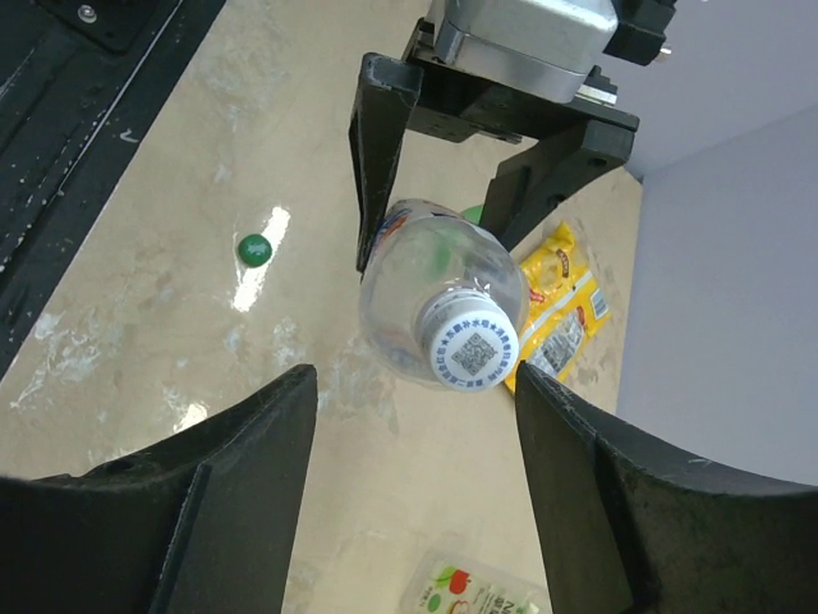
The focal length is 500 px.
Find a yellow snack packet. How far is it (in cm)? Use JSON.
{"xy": [566, 301], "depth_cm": 68.9}
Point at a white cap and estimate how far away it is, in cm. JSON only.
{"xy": [469, 342], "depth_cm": 15.5}
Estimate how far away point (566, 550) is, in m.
0.099
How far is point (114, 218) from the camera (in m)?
0.422
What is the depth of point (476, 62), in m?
0.131
